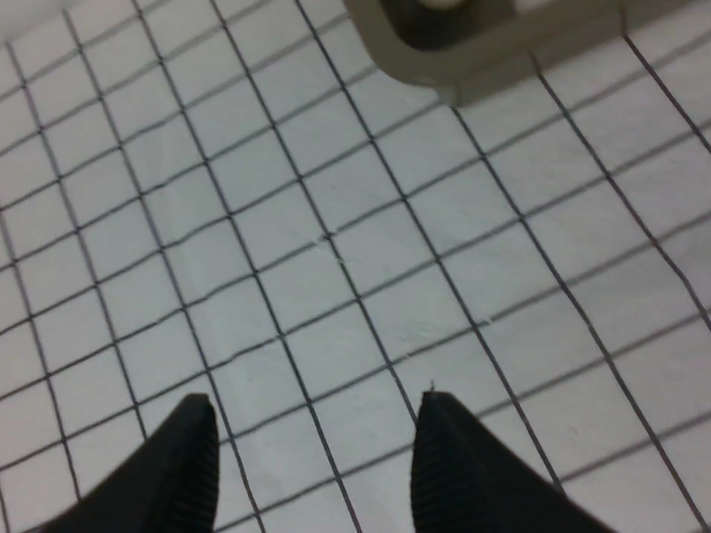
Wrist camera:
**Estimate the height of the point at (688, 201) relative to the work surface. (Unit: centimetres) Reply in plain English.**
Measured up from the work surface, the point at (688, 201) is at 0.0 cm.

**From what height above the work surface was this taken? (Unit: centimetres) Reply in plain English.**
The lens's height over the work surface is 34.5 cm.

